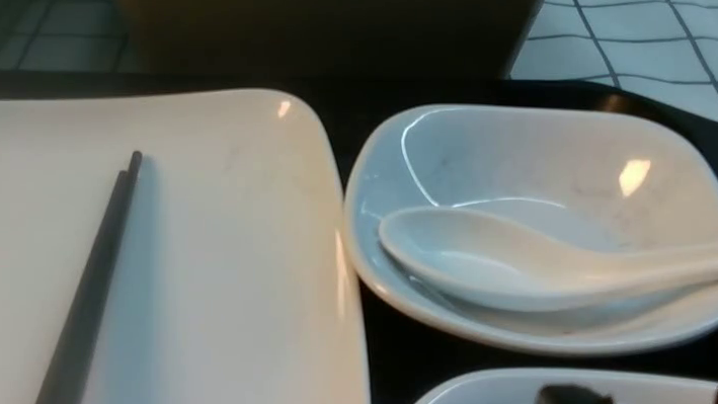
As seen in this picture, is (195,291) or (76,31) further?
(76,31)

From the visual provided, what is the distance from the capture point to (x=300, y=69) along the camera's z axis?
0.422 m

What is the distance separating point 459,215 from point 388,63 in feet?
0.343

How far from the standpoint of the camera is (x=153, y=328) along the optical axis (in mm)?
312

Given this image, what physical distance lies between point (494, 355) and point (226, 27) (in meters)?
0.188

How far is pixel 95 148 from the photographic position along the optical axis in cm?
38.2

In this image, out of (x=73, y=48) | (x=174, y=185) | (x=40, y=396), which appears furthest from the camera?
(x=73, y=48)

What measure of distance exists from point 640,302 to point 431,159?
0.308 ft

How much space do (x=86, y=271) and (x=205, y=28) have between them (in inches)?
4.97

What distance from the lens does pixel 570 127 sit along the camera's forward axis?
1.183 feet

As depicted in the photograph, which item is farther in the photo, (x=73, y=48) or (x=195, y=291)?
(x=73, y=48)

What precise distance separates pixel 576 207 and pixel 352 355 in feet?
0.399

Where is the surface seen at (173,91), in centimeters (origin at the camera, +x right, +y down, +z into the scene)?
(-8.4, -5.0, 41.3)

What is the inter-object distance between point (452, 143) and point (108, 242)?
0.137m

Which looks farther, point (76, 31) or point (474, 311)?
point (76, 31)

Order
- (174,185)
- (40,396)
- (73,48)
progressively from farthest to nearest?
(73,48) → (174,185) → (40,396)

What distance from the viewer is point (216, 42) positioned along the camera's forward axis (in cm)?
40.6

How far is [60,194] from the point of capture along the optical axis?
0.367 m

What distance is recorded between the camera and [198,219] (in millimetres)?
358

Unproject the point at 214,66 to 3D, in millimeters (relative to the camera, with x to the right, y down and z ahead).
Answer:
(-66, -62, 419)

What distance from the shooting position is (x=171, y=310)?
31.9 cm

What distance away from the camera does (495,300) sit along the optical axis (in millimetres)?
306

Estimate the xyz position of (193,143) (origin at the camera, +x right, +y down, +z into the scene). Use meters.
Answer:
(-0.068, -0.024, 0.377)
